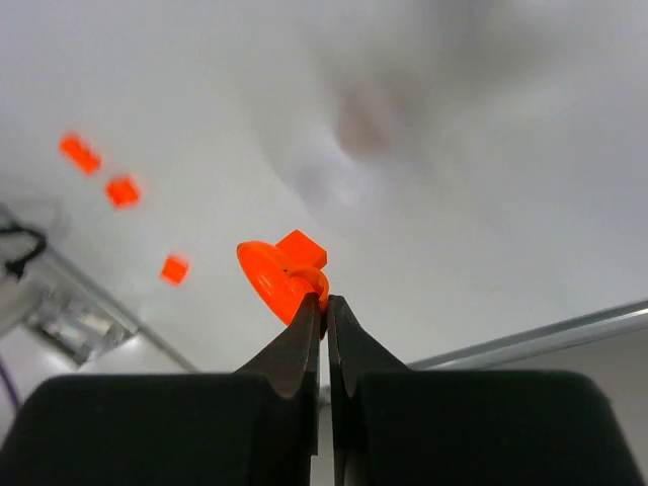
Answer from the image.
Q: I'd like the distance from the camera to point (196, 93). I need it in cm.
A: It's roughly 20.4 centimeters from the lens.
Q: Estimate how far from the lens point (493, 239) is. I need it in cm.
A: Roughly 21.0 centimeters.
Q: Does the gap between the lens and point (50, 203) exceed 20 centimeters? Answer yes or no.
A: Yes
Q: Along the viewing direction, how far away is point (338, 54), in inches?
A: The camera is 6.9 inches from point (338, 54).
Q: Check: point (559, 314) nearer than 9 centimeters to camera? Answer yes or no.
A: No
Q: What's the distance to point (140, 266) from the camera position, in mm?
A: About 302 millimeters.
